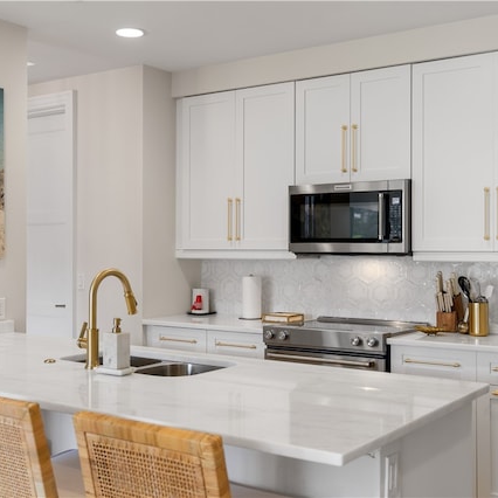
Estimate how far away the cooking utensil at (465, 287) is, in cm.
397.5
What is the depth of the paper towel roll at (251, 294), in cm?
467.6
